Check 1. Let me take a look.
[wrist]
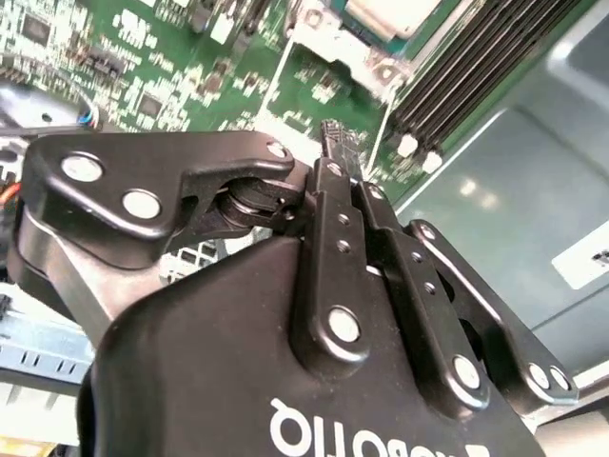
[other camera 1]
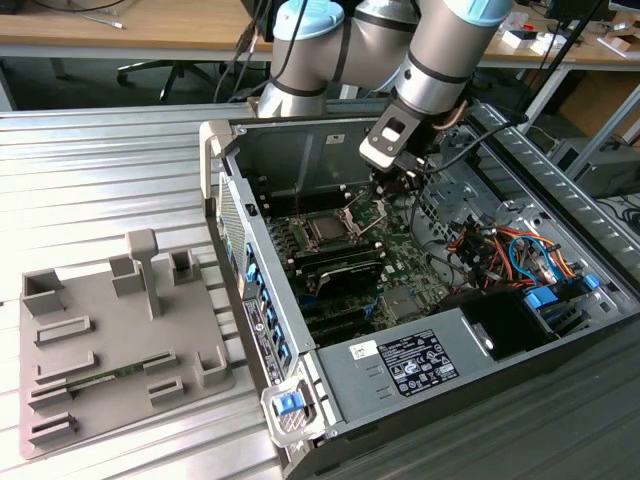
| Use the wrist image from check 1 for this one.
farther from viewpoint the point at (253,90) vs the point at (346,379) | The point at (253,90). |
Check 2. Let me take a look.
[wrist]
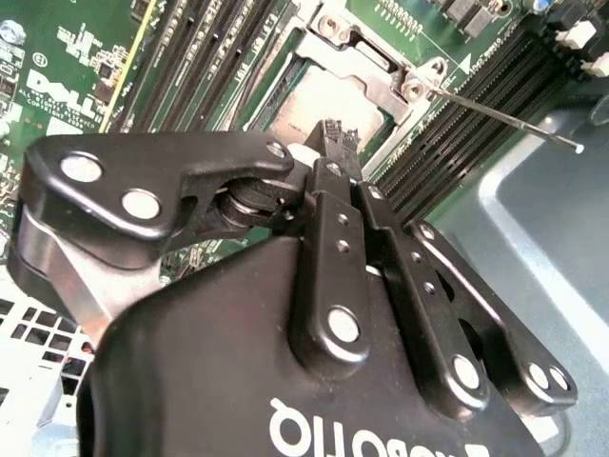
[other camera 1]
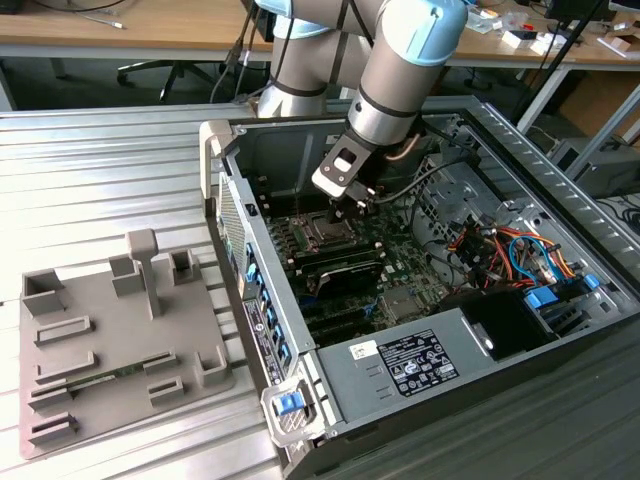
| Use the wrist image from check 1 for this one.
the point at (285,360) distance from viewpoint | 2.6 in. |
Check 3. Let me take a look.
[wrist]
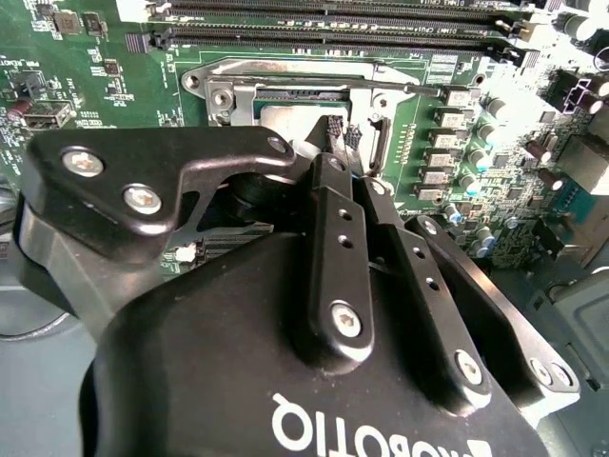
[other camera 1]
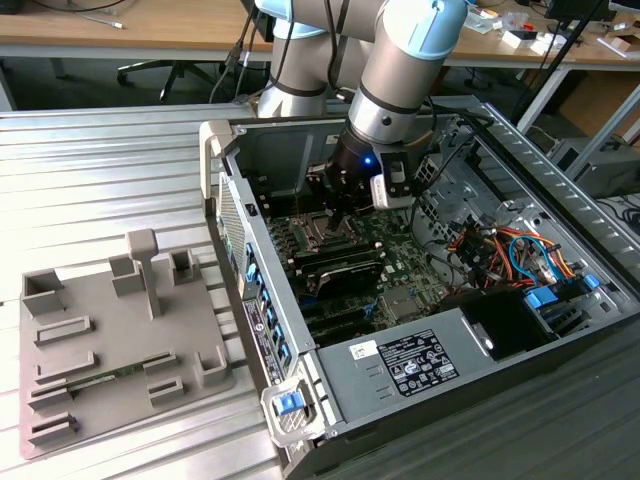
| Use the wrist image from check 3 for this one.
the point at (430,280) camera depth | 3.7 in. |
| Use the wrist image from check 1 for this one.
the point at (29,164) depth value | 2.6 in. |
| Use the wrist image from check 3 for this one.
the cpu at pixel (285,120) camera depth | 6.5 in. |
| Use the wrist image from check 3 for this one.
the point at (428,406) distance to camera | 2.8 in. |
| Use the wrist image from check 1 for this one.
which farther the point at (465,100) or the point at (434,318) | The point at (465,100). |
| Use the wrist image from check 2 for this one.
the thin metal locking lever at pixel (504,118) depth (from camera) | 5.1 in. |
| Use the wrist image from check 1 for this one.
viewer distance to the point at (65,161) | 2.7 in. |
